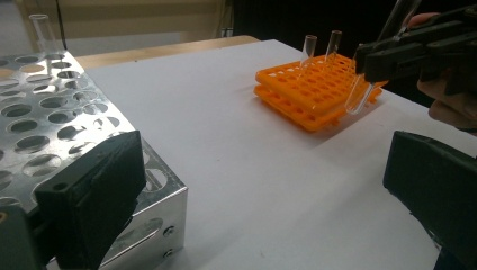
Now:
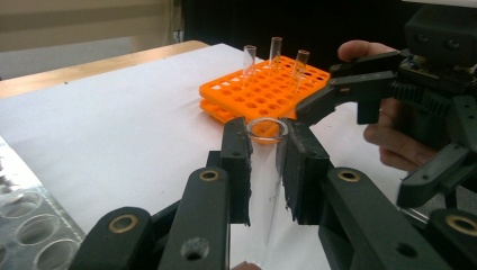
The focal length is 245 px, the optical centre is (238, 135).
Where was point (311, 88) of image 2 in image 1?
[365, 84]
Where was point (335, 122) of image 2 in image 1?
[388, 122]
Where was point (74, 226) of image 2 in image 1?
[161, 161]
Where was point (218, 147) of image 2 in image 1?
[271, 130]
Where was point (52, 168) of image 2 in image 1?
hidden
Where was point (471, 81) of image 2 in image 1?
out of view
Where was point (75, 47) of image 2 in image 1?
[133, 38]
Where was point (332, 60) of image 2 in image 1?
hidden
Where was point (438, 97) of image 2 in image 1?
out of view
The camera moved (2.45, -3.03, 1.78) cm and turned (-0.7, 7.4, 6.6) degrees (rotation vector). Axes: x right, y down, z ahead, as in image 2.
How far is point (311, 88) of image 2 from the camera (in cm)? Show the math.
Match in image 1: (365, 84)
Lens distortion: small
Corrected for the turn = (365, 84) rotated by (0.7, -7.4, -6.6) degrees = (321, 72)
Shift in y = 72 - 88 = -16 px
Pixels from centre = 72 - 135 = -63 px
Depth = (focal length * move down - pixels from centre * move ahead) / shift = (245 * (-3.03) - (-63) * 1.78) / (-16) = (-742.35 - (-112.14)) / (-16) = -630.21 / (-16) = 39.4 cm
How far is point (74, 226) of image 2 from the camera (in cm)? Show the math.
Match in image 1: (161, 161)
Lens distortion: small
Corrected for the turn = (161, 161) rotated by (0.7, -7.4, -6.6) degrees = (128, 170)
Shift in y = 170 - 226 = -56 px
Pixels from centre = 170 - 135 = 35 px
Depth = (focal length * move down - pixels from centre * move ahead) / shift = (245 * (-3.03) - 35 * 1.78) / (-56) = (-742.35 - 62.3) / (-56) = -804.65 / (-56) = 14.4 cm
